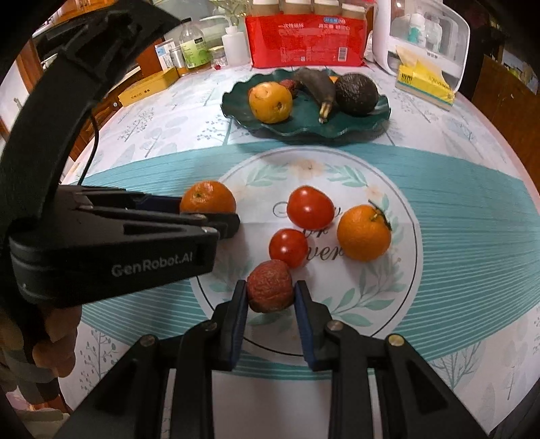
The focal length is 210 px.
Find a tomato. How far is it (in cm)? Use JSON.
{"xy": [287, 246], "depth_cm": 13.3}
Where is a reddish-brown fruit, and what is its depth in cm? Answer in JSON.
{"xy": [270, 293], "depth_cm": 10.5}
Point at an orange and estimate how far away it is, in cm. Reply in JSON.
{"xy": [364, 233], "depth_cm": 12.3}
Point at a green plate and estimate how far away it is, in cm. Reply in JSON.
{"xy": [302, 119], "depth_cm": 23.2}
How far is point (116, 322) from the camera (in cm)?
13.7
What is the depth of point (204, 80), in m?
0.39
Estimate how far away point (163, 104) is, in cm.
34.9
